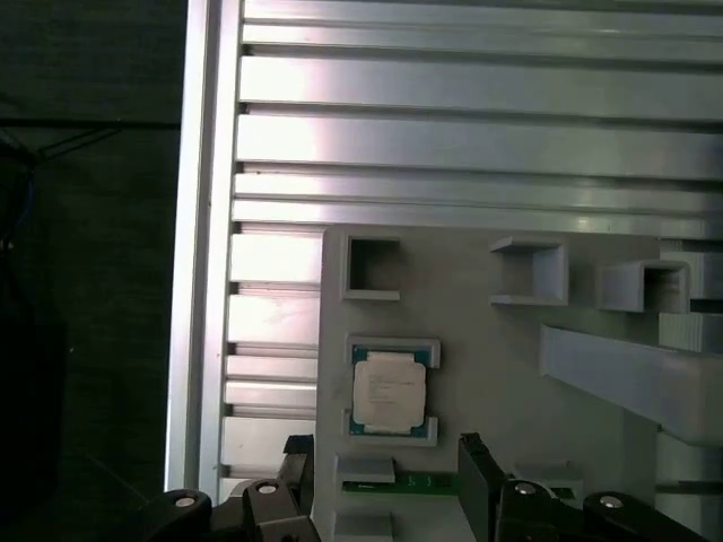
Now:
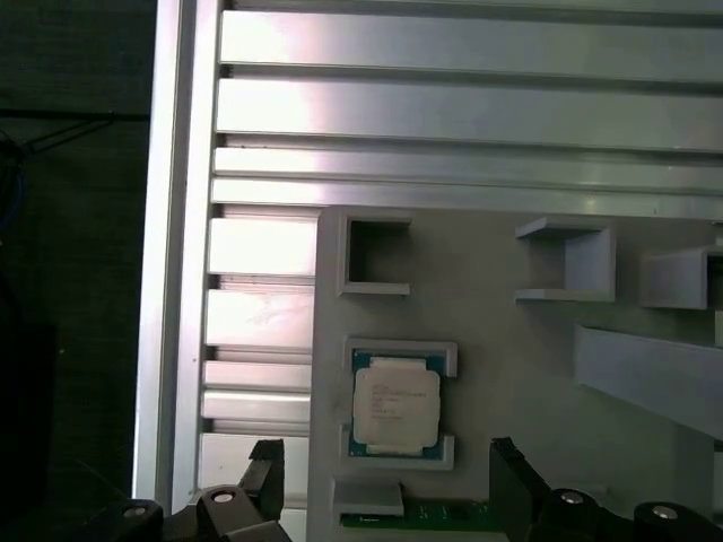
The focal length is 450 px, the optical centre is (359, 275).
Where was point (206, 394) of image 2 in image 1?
[227, 384]
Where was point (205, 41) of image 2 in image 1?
[226, 82]
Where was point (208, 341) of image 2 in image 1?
[229, 339]
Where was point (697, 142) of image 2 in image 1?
[645, 170]
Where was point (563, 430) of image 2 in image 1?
[530, 414]
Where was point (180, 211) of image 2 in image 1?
[205, 228]
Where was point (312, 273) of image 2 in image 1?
[318, 281]
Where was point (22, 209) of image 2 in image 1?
[32, 213]
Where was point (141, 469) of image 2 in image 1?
[173, 447]
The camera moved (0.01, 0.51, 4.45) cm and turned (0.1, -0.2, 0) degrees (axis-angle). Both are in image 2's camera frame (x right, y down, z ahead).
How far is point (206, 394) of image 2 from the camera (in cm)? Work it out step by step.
In image 1: (227, 384)
Lens distortion: small
With the camera's turn undone = (227, 384) rotated by (-0.1, 0.2, 0) degrees = (229, 385)
Disparity in x = 229 − 206 = 23 px
Pixels from centre = 229 − 359 = -130 px
Depth = (focal length × move right − pixels from centre × move ahead) / disparity = (450 × 0.01 − (-130) × 4.45) / 23 = (4.5 − (-578.5)) / 23 = 583 / 23 = 25.3 cm
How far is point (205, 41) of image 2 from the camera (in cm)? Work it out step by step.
In image 1: (226, 82)
Lens distortion: small
With the camera's turn undone = (226, 82) rotated by (-0.1, 0.2, 0) degrees = (228, 83)
Disparity in y = 83 − 41 = 42 px
Pixels from centre = 83 − 275 = -192 px
Depth = (focal length × move down − pixels from centre × move ahead) / disparity = (450 × 0.51 − (-192) × 4.45) / 42 = (229.5 − (-854.4)) / 42 = 1083.9 / 42 = 25.8 cm
